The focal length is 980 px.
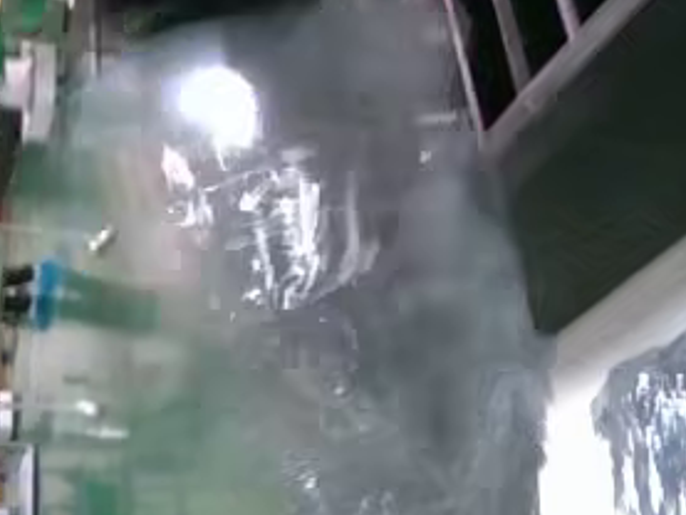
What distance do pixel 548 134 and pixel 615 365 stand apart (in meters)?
0.177

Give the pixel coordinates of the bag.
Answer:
[387, 303]

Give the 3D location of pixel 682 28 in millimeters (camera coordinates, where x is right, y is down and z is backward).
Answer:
(128, -86, -365)

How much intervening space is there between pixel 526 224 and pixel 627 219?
5.7 centimetres

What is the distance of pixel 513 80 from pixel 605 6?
0.393ft

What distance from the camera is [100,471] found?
5.178 m

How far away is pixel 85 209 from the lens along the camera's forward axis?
5968 mm

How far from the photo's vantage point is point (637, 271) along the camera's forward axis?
0.551 m

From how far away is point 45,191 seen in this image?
7.153 metres

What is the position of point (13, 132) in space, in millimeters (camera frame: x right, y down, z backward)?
(-2398, -903, -7299)

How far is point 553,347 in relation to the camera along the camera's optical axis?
606mm

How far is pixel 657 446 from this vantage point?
50.1cm

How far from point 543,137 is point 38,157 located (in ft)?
24.252

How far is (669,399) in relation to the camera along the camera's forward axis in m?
0.497

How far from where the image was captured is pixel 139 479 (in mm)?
4500
